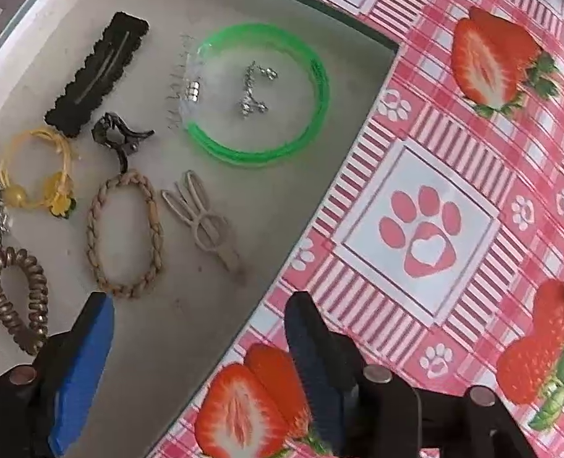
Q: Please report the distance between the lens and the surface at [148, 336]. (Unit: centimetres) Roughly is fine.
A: The depth is 18 cm.
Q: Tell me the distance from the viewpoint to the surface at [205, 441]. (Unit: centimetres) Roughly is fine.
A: It's roughly 18 cm from the lens.
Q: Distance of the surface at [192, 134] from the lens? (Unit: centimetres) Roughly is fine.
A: The depth is 17 cm.
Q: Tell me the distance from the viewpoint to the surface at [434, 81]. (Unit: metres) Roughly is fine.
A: About 0.19 m.
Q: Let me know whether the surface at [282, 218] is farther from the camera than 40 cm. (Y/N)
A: N
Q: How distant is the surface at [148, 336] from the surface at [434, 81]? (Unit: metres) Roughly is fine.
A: Straight line: 0.21 m.
